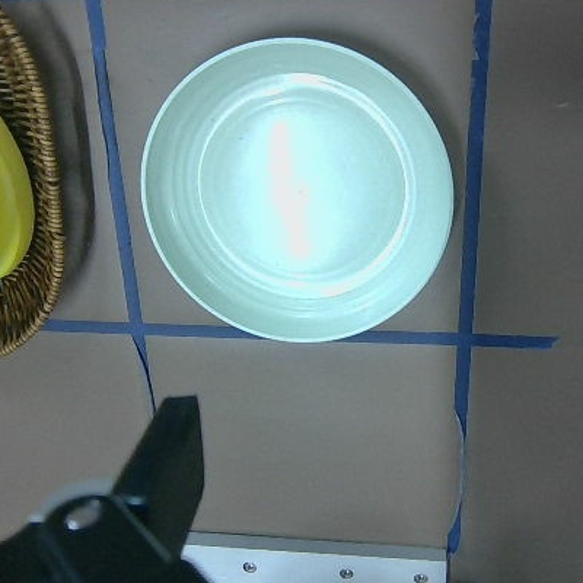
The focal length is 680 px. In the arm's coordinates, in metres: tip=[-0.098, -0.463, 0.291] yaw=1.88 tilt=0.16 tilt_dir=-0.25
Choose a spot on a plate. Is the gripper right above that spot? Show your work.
Plate: at (296, 184)
Spot straight below the gripper: (420, 157)
Gap right in the picture ≈ -0.079 m
Gap up in the picture ≈ -0.019 m
Picture right, in the arm's axes = (cos(yaw), sin(yaw)) = (cos(1.88), sin(1.88)) = (-0.304, 0.953)
Picture up, in the arm's axes = (-sin(yaw), cos(yaw)) = (-0.953, -0.304)
Move = gap right · picture right + gap up · picture up = -0.079 · (-0.304, 0.953) + (-0.019) · (-0.953, -0.304) = (0.042, -0.070) m
Target = tip + move = (-0.098, -0.463) + (0.042, -0.070) = (-0.056, -0.533) m
Length of the move = √(0.042² + (-0.070)²) = 0.082 m
Lined up (within 0.02 m)? 0.082 ≥ 0.02, so no
